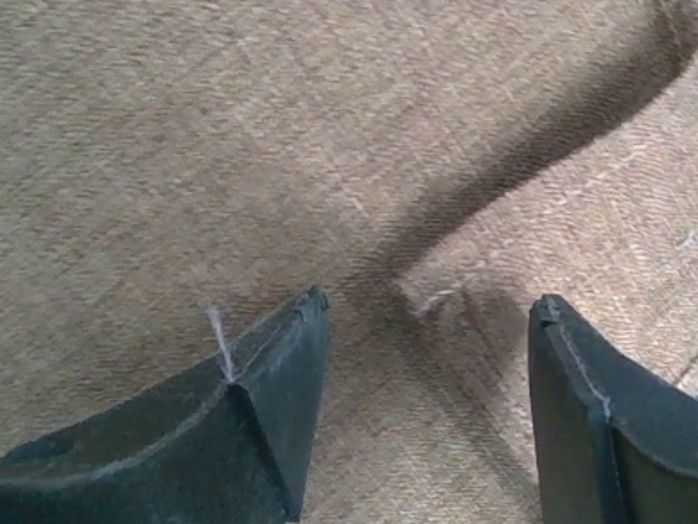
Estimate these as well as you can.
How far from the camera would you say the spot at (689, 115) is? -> around 173 millimeters
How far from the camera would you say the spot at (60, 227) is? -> around 139 millimeters
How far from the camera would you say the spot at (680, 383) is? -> around 192 millimeters
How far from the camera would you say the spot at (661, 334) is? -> around 188 millimeters
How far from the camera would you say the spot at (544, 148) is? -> around 164 millimeters
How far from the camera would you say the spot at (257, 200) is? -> around 148 millimeters
